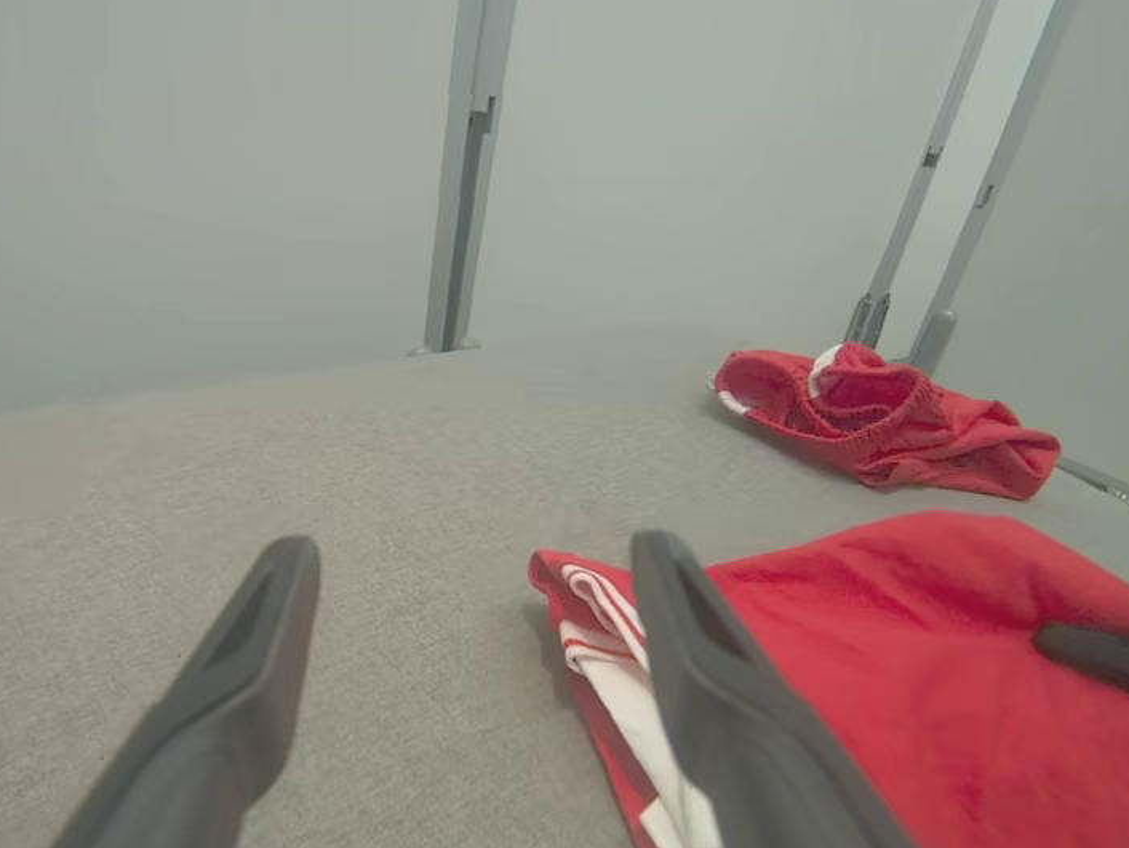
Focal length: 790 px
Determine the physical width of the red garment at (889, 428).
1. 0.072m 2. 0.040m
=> 1.
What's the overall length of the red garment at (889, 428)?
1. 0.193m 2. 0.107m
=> 1.
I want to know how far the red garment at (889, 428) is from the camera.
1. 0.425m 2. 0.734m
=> 1.
